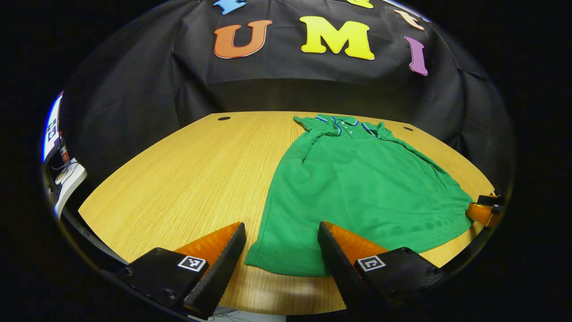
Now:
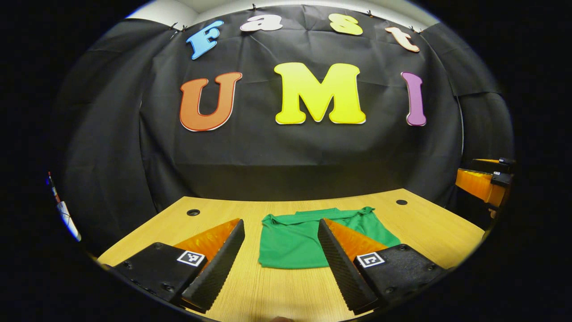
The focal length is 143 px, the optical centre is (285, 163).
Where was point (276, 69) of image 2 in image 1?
[301, 19]
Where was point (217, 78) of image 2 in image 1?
[249, 24]
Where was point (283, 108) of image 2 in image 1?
[307, 42]
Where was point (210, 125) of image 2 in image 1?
[243, 53]
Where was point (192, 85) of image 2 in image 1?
[225, 29]
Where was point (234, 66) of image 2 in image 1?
[263, 17]
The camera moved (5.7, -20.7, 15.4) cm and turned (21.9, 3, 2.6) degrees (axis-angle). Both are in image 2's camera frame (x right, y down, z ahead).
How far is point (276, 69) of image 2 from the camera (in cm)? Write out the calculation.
Match in image 1: (301, 19)
Lens distortion: too large to triangulate
Depth: about 42.6 cm
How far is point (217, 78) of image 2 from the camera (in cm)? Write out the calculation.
Match in image 1: (249, 24)
Lens distortion: too large to triangulate
Depth: about 44.1 cm
